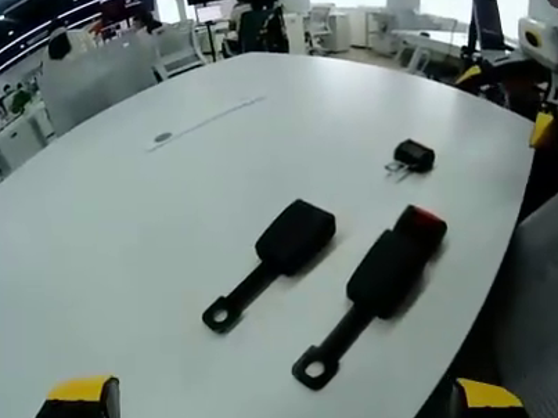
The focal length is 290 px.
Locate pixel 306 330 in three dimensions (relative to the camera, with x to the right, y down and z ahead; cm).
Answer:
(2.3, 10.1, 23.0)

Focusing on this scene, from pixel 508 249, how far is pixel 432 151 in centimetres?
17.5

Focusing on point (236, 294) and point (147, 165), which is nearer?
point (236, 294)

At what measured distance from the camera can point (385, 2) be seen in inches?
130.59

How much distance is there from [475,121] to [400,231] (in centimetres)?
44.2

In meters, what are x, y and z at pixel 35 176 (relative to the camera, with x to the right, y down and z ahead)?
(-0.620, -0.104, 0.556)

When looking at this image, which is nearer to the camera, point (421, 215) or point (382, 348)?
point (382, 348)

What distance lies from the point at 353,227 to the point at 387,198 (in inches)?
2.64

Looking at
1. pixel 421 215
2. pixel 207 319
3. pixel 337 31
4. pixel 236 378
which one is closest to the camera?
pixel 236 378

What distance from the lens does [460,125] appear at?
19.33 inches

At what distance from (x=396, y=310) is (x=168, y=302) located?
215mm

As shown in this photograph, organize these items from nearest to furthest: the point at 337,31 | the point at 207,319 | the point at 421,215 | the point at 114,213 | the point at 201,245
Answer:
the point at 207,319
the point at 421,215
the point at 201,245
the point at 114,213
the point at 337,31

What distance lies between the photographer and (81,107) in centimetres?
87.5

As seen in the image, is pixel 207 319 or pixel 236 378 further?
pixel 207 319

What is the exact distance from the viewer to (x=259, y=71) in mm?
824

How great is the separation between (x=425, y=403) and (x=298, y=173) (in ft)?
1.021

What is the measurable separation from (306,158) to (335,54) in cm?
412.5

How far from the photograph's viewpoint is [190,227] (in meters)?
0.339

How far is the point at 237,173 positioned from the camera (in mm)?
410

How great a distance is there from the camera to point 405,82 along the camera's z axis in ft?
2.248

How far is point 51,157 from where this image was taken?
2.039 feet

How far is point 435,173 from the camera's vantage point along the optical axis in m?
0.371

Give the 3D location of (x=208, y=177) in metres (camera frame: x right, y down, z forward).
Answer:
(-0.101, -0.046, 0.411)
